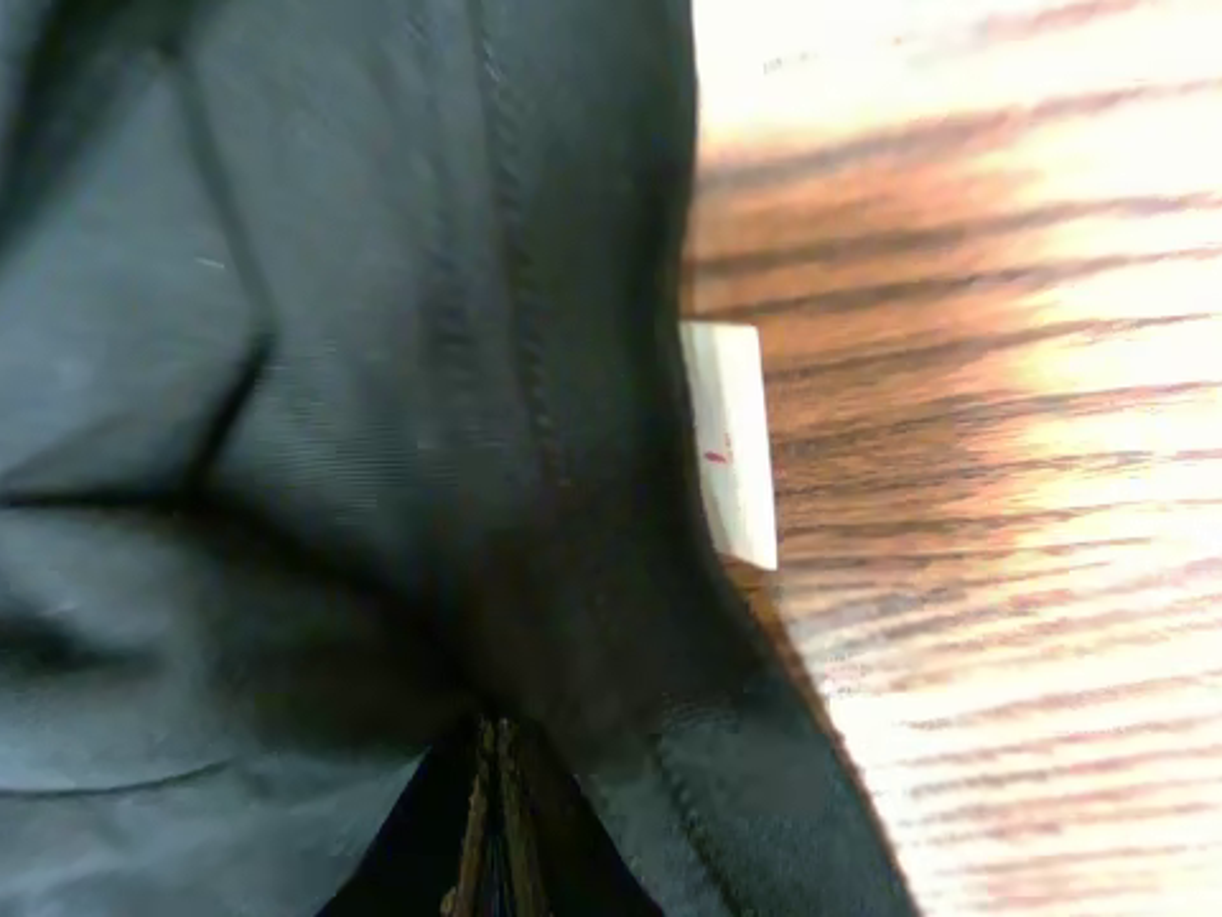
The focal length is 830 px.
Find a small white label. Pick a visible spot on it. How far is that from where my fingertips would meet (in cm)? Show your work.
Where the fingertips would meet: pixel (489, 758), depth ≈ 9.5 cm
Small white label: pixel (726, 477), depth ≈ 9.3 cm
Ahead = object depth - fingertip depth = 9.3 - 9.5 = -0.2 cm
Right of the fingertips ≈ 2.7 cm
Down from the fingertips ≈ -3.2 cm
Total distance = √(ahead² + right² + down²) = √((-0.2)² + 2.7² + (-3.2)²) = 4.2 cm
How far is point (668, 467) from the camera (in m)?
0.09
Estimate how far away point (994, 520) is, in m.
0.09
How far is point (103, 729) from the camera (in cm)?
11.0
